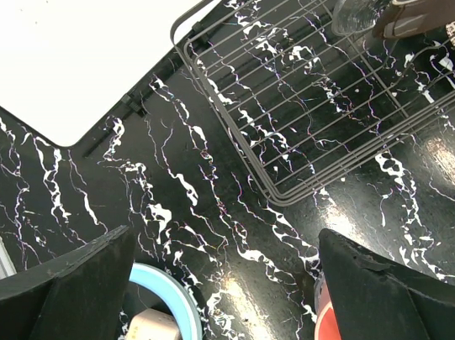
In this frame, does nudging the rack @ (309,102) right put more distance between it and the gripper? Answer: yes
For the white plug cube @ (152,338) to reach the rack @ (309,102), which vertical direction in the image does it need to move? Answer: up
Keeping the camera still, which direction would the white plug cube @ (152,338) have to move to be centred left-to-right in the image? Answer left or right. Answer: right
